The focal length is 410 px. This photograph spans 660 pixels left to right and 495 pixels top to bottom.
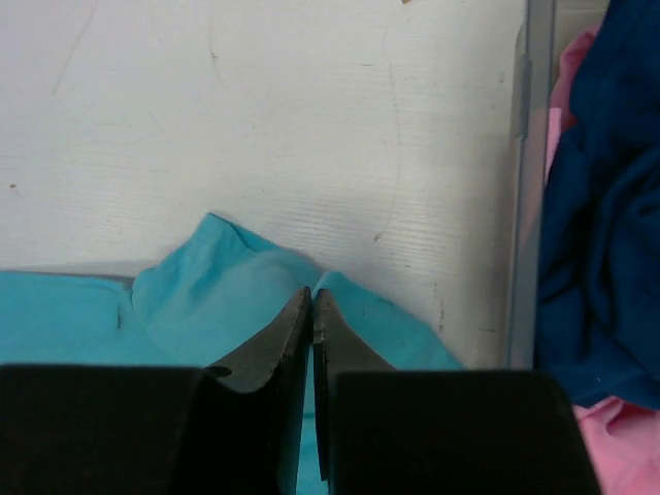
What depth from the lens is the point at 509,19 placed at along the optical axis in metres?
0.257

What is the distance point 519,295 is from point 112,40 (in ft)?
0.998

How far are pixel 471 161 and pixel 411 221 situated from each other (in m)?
0.055

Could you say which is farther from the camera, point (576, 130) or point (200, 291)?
point (200, 291)

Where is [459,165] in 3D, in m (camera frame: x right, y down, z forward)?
(0.085, -0.058, 0.264)

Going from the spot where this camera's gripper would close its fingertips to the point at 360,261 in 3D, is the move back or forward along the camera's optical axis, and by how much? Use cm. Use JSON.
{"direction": "forward", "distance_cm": 12.3}

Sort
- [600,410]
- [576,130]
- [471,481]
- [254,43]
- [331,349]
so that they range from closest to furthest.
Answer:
[471,481], [331,349], [576,130], [600,410], [254,43]

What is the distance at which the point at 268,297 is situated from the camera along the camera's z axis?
0.256 metres

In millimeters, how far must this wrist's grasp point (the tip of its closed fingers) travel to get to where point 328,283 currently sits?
109

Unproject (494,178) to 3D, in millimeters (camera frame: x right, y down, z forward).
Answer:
(107, -49, 263)

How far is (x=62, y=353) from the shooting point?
0.284 metres

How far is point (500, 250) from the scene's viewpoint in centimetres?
26.4

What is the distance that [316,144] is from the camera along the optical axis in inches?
10.67

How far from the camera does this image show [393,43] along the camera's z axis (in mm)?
263

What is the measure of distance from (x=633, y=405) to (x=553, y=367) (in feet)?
0.270

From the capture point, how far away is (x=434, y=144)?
26.5 cm

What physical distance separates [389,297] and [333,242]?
5.2 cm

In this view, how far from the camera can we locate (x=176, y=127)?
10.91 inches

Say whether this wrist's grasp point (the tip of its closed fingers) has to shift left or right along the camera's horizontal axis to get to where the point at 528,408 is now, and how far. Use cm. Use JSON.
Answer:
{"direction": "right", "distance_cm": 2.3}

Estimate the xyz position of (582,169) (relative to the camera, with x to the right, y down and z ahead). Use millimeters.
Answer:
(123, -41, 196)

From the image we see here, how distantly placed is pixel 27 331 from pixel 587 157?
0.372 m

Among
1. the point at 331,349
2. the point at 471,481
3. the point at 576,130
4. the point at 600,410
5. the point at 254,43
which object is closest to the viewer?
the point at 471,481

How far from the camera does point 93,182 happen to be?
283mm

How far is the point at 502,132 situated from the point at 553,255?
9.8 centimetres

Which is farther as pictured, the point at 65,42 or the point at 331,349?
the point at 65,42

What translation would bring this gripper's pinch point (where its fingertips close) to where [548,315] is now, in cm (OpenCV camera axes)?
(11.0, 1.3, 4.2)
